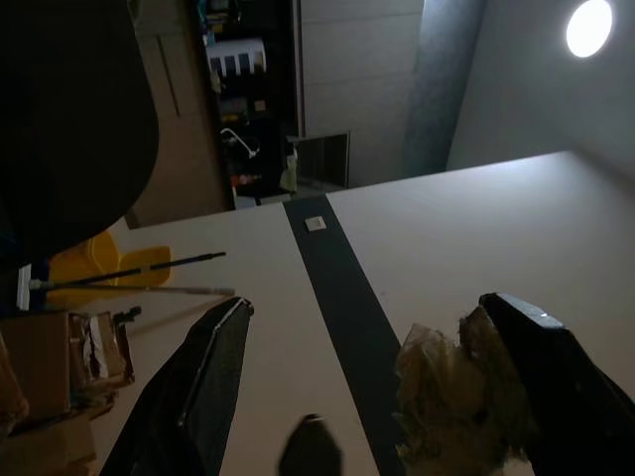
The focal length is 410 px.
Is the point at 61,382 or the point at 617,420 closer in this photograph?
the point at 617,420

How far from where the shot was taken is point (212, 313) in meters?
0.110

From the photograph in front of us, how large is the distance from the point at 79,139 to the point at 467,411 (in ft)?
1.486

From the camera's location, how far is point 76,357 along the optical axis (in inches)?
39.45

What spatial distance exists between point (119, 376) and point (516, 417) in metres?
1.236

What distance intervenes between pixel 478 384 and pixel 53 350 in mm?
1138

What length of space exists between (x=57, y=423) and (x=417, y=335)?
3.711 feet

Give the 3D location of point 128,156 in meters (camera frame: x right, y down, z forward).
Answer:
(-0.225, -0.094, 0.467)

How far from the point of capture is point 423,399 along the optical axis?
0.106 meters

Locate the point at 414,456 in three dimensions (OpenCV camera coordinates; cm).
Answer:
(2.3, 5.6, 10.3)

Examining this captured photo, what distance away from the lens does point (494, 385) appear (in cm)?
10.1

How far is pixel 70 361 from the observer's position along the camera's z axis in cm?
99.1

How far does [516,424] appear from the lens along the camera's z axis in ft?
0.308

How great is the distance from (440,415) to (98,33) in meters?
0.449

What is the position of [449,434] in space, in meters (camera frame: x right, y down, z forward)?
(0.032, 0.049, 0.100)

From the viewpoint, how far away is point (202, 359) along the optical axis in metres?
0.081

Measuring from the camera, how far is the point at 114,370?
1.105m

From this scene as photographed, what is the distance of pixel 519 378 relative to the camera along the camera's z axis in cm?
9.6

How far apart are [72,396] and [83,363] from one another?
78mm
